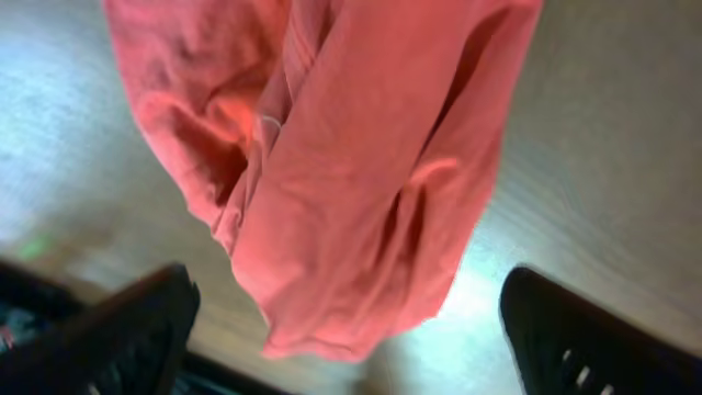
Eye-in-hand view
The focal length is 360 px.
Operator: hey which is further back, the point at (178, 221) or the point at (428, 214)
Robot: The point at (178, 221).
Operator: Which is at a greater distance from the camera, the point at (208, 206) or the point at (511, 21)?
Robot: The point at (208, 206).
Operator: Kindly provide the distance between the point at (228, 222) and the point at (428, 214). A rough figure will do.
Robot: 156 mm.
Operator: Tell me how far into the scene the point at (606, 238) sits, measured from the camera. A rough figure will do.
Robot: 293 mm.
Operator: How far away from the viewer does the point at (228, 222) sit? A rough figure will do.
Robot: 283 mm.
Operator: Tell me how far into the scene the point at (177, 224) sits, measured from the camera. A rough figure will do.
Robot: 323 mm.
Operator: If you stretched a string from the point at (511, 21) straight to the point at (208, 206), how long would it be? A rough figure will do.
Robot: 255 mm.
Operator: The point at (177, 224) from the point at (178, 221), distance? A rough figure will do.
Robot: 4 mm.
